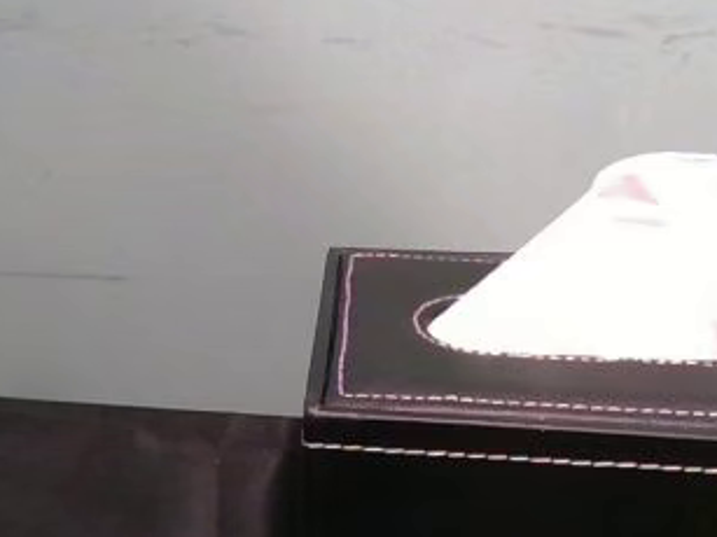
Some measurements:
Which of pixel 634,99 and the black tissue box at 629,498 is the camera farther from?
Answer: It would be pixel 634,99.
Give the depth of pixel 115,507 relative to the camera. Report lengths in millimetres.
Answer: The camera is 344 millimetres from pixel 115,507.
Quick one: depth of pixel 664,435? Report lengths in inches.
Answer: Looks like 9.6 inches.
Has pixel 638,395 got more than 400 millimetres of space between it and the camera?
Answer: no
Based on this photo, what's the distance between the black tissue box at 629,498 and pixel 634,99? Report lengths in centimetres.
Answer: About 42.3 centimetres.
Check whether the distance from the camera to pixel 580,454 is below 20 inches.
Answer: yes
